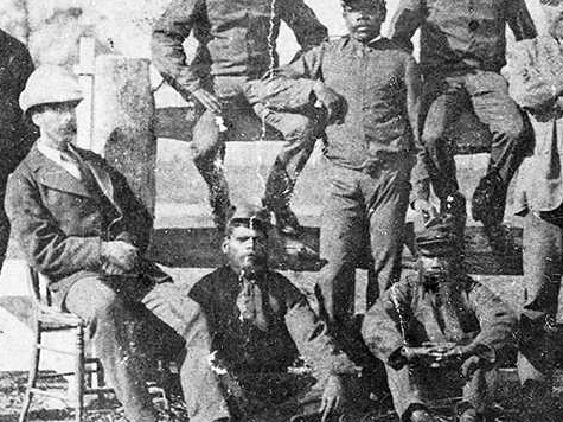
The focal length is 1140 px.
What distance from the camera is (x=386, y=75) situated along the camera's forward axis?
15.2 ft

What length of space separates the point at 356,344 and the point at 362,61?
45.1 inches

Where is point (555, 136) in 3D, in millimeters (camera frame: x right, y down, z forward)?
(1130, -306, 4682)

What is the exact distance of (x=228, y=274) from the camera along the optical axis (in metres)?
4.53

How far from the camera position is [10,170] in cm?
468

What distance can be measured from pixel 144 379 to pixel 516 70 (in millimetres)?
1990

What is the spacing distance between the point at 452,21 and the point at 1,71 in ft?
6.17

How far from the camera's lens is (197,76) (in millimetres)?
4716

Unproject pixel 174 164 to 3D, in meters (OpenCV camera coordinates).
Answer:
(-0.47, -0.21, 5.04)

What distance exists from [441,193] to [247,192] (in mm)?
804

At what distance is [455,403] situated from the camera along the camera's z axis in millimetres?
4414

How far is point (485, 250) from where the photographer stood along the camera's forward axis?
469cm

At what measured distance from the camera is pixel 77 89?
457 cm

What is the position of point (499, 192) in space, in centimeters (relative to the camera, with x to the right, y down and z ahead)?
(91, -8, 476)

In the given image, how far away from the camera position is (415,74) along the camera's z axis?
4.68 metres

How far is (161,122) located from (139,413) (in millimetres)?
1216

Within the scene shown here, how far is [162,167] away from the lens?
5.02 metres

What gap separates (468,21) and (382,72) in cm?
48
